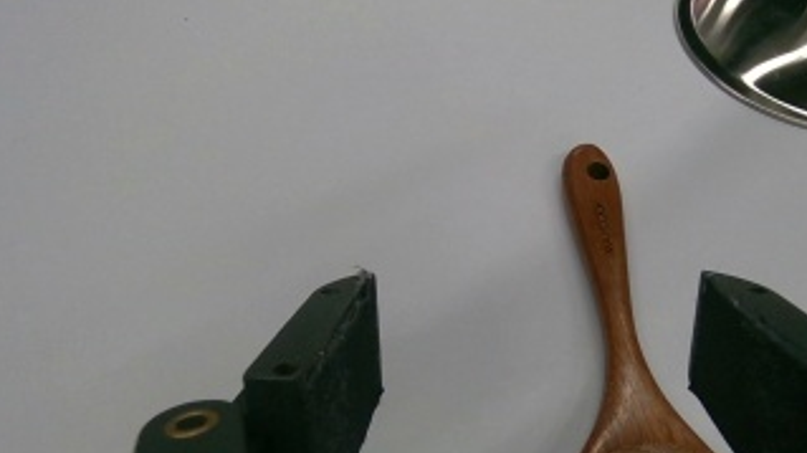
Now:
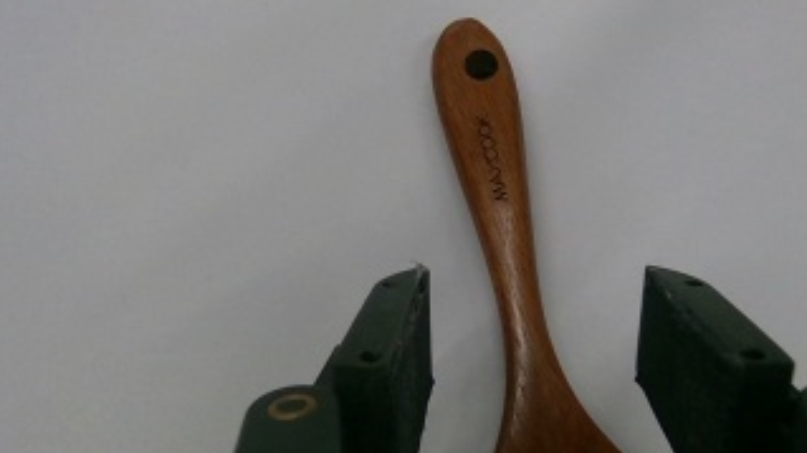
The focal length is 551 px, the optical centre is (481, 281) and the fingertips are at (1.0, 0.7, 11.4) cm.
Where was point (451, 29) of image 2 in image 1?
[578, 149]
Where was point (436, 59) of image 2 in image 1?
[567, 164]
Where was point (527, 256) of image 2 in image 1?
[626, 293]
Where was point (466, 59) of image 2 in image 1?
[588, 167]
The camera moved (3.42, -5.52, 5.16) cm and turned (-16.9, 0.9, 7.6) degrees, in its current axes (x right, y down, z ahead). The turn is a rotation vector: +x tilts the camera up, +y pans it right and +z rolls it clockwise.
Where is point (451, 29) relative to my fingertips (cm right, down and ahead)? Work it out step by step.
In image 1: (578, 149)
Lens distortion: small
Without the rotation = (578, 149) rotated by (16.9, -0.9, -7.6) degrees = (549, -54)
Shift in x = 549 − 451 = 98 px
Pixels from centre = 549 − 481 = 68 px
Depth = (focal length × move right − pixels from centre × move ahead) ÷ shift = (551 × 3.42 − 68 × 5.16) ÷ 98 = (1884.42 − 350.88) ÷ 98 = 1533.54 ÷ 98 = 15.6 cm
Right of the camera = (x − centre x) × depth ÷ focal length = (451 − 481) × 15.6 ÷ 551 = -0.8 cm
Down from the camera = (y − centre y) × depth ÷ focal length = (29 − 281) × 15.6 ÷ 551 = -7.1 cm
From the fingertips = (right, down, depth) − fingertips = (-0.8, -7.1, 15.6) − (1.0, 0.7, 11.4) = (-1.8, -7.8, 4.2) cm
Between the fingers? no
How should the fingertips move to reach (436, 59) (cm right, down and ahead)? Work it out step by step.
In image 1: (567, 164)
Lens distortion: small
Without the rotation = (567, 164) rotated by (16.9, -0.9, -7.6) degrees = (538, -34)
Shift in x = 538 − 436 = 102 px
Pixels from centre = 538 − 481 = 57 px
Depth = (focal length × move right − pixels from centre × move ahead) ÷ shift = (551 × 3.42 − 57 × 5.16) ÷ 102 = (1884.42 − 294.12) ÷ 102 = 1590.3 ÷ 102 = 15.6 cm
Right of the camera = (x − centre x) × depth ÷ focal length = (436 − 481) × 15.6 ÷ 551 = -1.3 cm
Down from the camera = (y − centre y) × depth ÷ focal length = (59 − 281) × 15.6 ÷ 551 = -6.3 cm
From the fingertips = (right, down, depth) − fingertips = (-1.3, -6.3, 15.6) − (1.0, 0.7, 11.4) = (-2.3, -7.0, 4.2) cm
Between the fingers? no
